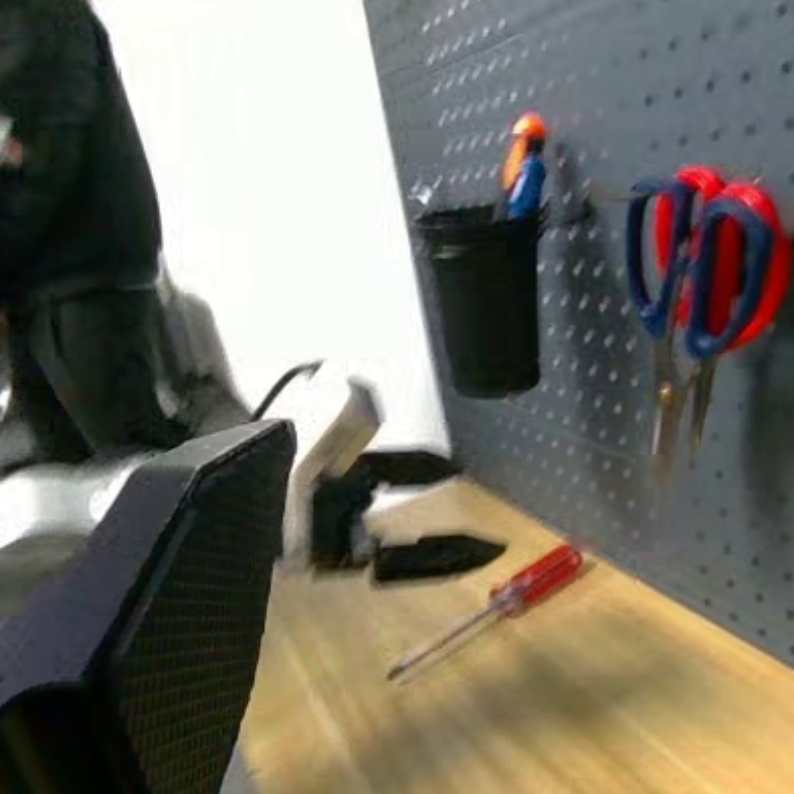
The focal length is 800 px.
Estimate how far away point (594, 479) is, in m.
0.607
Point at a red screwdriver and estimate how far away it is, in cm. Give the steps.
Location: (558, 566)
Endpoints: (386, 677), (582, 555)
Apparent size = sqrt((582 - 386)**2 + (677 - 555)**2) = 231 px
Actual size ~ 17.3 cm
Distance = focal length * actual size / apparent size = 800 * 17.3 / 231 = 59.9 cm
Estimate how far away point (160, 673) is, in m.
0.065
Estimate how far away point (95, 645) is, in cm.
5.9
